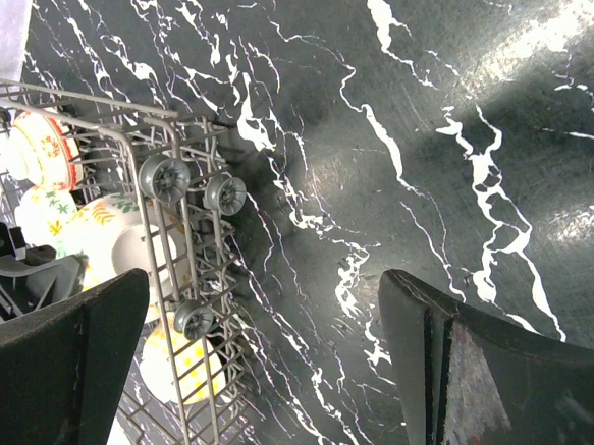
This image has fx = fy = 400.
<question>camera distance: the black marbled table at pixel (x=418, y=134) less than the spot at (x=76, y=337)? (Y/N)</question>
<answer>N</answer>
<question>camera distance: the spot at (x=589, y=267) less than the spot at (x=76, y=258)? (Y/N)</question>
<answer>Y</answer>
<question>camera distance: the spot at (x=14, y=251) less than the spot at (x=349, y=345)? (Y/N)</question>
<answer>N</answer>
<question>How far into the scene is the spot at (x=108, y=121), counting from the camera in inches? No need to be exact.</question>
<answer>around 17 inches</answer>
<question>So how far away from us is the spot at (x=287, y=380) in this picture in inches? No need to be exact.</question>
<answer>around 16 inches</answer>
